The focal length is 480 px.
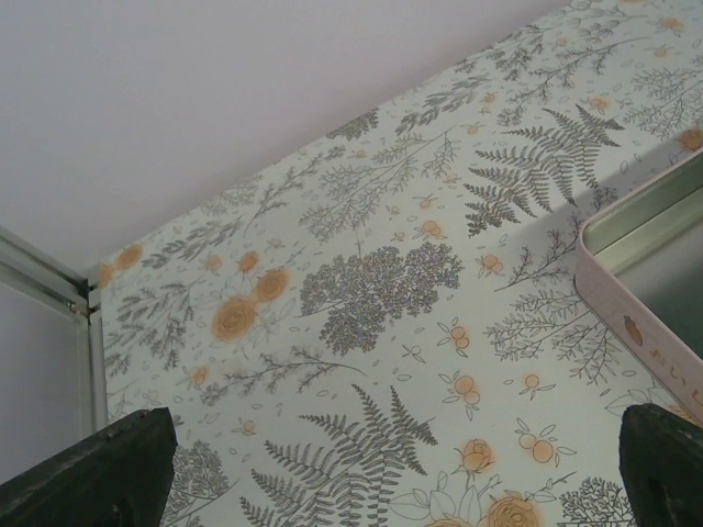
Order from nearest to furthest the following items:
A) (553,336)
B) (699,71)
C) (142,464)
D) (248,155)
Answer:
(142,464), (553,336), (699,71), (248,155)

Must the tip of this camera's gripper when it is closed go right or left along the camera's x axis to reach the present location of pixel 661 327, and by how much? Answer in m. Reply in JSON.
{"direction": "right", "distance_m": 0.148}

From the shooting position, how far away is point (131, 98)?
408 mm

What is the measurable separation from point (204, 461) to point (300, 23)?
357mm

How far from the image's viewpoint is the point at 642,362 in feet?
0.893

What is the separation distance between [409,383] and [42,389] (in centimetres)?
32.7

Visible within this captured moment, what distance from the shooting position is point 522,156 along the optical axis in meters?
0.385

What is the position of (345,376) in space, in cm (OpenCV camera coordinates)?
(-0.4, 7.9, 33.6)

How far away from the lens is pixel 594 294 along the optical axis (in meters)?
0.284

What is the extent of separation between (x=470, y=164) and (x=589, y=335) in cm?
17.6

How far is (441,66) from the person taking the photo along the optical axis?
1.597ft

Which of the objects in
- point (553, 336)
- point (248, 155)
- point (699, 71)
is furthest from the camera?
point (248, 155)

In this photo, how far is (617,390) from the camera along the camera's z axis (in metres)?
0.271

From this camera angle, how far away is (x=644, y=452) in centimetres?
8.2

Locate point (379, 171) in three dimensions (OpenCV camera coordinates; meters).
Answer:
(0.026, -0.083, 0.430)

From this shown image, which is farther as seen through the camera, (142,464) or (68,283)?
(68,283)

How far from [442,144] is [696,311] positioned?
0.238 m

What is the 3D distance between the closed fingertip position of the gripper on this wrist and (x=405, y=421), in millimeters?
222

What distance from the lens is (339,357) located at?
34.6 centimetres

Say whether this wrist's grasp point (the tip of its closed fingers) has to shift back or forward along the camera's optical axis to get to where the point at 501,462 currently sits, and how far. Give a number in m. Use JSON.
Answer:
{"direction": "forward", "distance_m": 0.178}

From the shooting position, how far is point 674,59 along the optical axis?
384mm

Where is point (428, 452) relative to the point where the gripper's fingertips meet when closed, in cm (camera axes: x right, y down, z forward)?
(3.9, 8.3, 19.5)

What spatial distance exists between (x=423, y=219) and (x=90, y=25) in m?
0.288

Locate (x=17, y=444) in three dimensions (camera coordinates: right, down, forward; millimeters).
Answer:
(-255, 138, 380)

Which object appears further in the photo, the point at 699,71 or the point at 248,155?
the point at 248,155

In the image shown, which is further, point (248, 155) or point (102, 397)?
point (248, 155)

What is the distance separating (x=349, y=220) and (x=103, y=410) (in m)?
0.259
